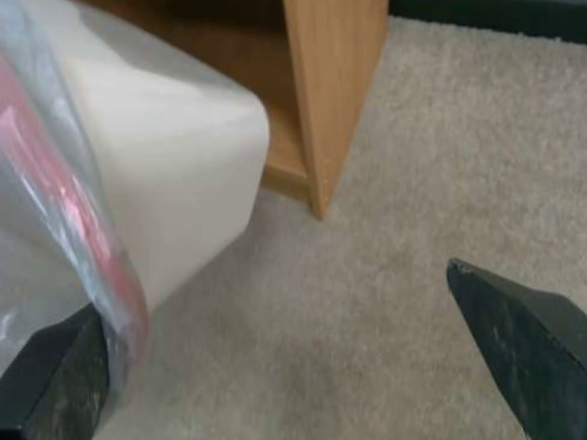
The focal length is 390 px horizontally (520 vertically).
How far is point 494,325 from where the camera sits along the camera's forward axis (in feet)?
0.362

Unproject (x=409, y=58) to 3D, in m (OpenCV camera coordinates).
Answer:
(0.198, -0.208, 0.701)

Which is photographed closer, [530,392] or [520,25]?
[530,392]

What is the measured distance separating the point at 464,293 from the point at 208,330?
45.7 centimetres

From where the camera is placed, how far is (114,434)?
1.587 feet

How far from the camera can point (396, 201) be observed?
0.586 metres

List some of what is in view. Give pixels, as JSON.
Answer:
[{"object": "trash can", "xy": [172, 170]}]

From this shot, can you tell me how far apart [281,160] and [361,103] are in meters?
0.183

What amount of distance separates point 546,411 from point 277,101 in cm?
55.0

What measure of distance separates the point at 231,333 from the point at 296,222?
157mm

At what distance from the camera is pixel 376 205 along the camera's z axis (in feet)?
1.927

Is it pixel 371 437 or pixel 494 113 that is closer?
pixel 371 437

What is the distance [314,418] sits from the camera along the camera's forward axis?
470 mm

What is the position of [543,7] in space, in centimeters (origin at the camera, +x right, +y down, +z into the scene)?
(38.8, -24.9, 65.1)

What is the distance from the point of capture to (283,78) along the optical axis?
0.629 meters

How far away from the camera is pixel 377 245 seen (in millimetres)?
560

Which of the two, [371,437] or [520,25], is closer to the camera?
[371,437]

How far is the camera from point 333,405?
1.554 ft
